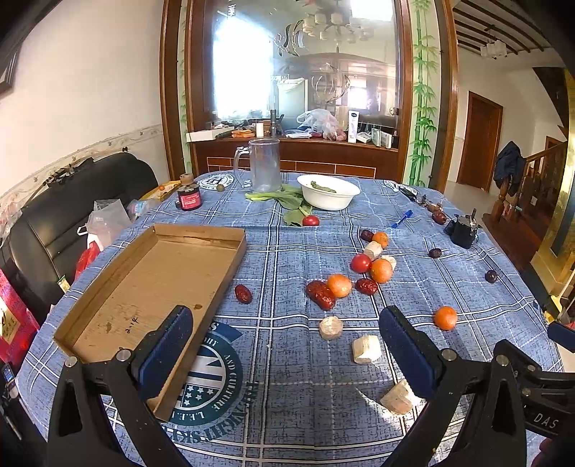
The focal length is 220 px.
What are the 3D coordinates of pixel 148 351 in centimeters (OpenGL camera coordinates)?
(-5.2, -4.1, -6.4)

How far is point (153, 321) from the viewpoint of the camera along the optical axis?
0.777 feet

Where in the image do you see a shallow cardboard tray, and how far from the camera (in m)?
(107, 295), 0.262 m

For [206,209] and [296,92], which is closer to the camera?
[206,209]

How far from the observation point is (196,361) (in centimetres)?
20.2

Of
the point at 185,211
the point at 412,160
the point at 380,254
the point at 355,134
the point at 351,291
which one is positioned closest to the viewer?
the point at 351,291

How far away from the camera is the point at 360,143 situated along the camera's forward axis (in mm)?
960

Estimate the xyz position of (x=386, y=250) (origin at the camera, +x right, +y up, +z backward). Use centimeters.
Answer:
(18.4, -1.7, -37.7)

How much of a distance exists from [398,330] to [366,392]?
0.148 m

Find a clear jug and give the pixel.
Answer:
[264, 165]

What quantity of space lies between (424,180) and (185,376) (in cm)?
135.4

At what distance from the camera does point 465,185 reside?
3.369m

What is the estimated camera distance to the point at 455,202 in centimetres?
256.5

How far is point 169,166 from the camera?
4.596 feet

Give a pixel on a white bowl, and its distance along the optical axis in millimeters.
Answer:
(329,196), 463 millimeters

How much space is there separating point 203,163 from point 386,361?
1410 mm

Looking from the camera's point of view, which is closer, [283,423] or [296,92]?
[283,423]

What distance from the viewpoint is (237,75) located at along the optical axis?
1.099 m

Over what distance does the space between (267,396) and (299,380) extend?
1.44 inches

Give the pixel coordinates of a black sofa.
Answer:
(54, 216)

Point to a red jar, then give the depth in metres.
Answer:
(189, 198), 0.502 metres

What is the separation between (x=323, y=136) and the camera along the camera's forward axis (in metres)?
1.031
